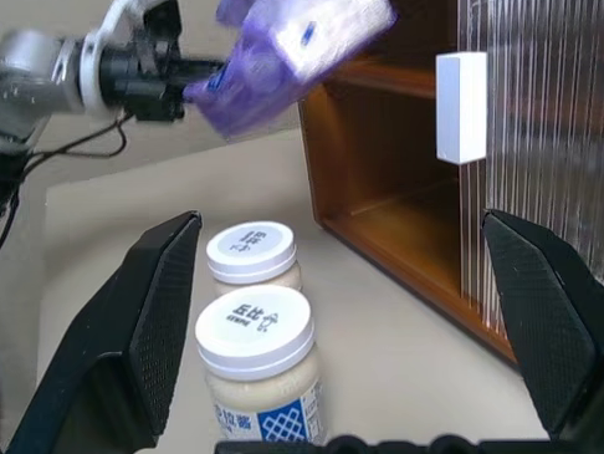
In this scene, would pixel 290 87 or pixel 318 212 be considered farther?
pixel 318 212

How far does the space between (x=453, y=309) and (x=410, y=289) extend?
58 millimetres

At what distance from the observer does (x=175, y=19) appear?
40.7 cm

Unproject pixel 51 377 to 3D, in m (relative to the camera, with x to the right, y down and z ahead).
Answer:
(-0.033, 0.020, 0.065)

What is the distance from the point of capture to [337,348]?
34.3cm

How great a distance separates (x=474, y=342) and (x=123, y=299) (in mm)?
298

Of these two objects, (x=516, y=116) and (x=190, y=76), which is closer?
(x=516, y=116)

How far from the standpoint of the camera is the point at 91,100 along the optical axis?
0.353 metres

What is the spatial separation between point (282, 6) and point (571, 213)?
0.174m

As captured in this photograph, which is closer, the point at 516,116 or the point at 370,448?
the point at 370,448

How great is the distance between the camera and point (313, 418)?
0.241 m

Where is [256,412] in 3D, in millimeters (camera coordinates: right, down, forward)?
(-20, 82, 223)

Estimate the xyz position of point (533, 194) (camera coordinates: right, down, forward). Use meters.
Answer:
(0.116, -0.016, 0.244)

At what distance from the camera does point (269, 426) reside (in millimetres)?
227

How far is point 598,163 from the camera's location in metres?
0.208

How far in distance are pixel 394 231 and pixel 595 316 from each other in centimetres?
36.5

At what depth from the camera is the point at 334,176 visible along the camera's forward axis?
18.33 inches

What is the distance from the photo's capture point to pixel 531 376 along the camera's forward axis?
0.281ft

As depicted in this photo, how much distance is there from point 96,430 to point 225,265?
22.1cm

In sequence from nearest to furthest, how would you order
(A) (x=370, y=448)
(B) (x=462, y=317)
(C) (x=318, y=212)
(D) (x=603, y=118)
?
1. (A) (x=370, y=448)
2. (D) (x=603, y=118)
3. (B) (x=462, y=317)
4. (C) (x=318, y=212)

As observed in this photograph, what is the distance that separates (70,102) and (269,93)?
0.172m

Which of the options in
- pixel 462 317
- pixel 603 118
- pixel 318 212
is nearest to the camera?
pixel 603 118

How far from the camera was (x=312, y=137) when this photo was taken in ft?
1.451
